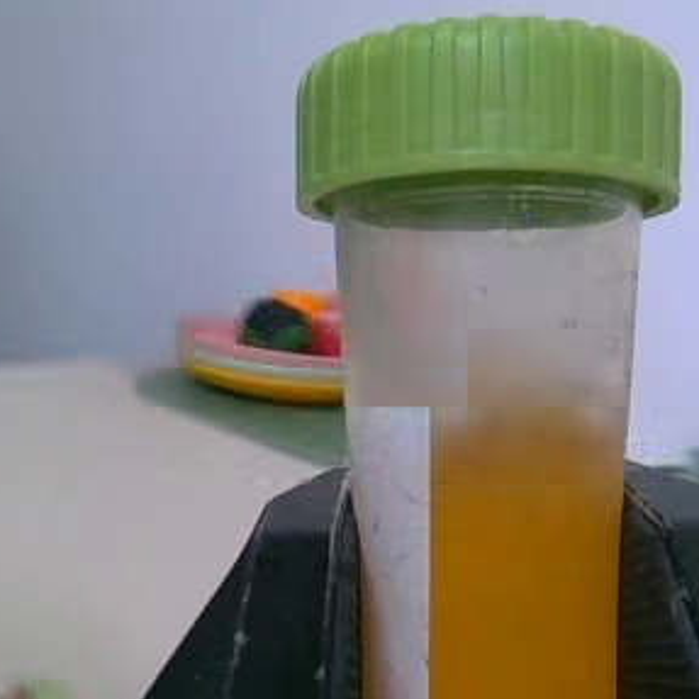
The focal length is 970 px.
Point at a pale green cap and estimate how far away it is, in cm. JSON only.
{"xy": [495, 93], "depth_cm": 6.8}
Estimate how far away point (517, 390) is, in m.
0.07
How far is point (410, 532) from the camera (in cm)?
7.7
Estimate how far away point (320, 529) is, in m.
0.08
